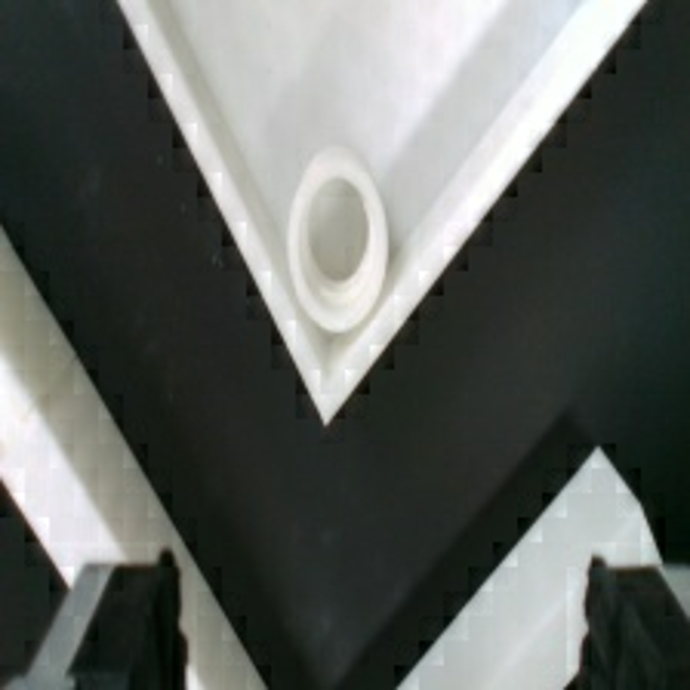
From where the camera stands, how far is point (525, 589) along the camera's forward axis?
195mm

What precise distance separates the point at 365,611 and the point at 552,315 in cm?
10.4

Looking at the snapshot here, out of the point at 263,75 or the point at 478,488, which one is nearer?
the point at 263,75

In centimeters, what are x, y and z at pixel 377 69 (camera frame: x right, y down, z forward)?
(1.0, -5.4, 17.2)

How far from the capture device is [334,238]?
0.18 meters

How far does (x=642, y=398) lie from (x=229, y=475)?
0.558ft

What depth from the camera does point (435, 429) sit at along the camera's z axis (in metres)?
0.20

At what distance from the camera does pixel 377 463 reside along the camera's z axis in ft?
0.66

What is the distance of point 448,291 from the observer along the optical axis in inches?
7.46

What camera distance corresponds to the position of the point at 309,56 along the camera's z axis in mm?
171

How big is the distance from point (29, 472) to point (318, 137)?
11.8 centimetres

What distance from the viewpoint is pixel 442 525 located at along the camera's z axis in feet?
0.68

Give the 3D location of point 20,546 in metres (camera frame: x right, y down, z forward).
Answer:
(-0.135, 0.048, 0.199)

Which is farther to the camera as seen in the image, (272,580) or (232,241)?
(272,580)

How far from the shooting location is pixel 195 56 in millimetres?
168

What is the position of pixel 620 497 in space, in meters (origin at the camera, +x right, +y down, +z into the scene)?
(0.106, 0.035, 0.191)

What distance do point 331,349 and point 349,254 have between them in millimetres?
26

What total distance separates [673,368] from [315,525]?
0.15m

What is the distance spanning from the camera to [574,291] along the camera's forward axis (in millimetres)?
192

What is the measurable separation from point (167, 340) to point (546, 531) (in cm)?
15.7
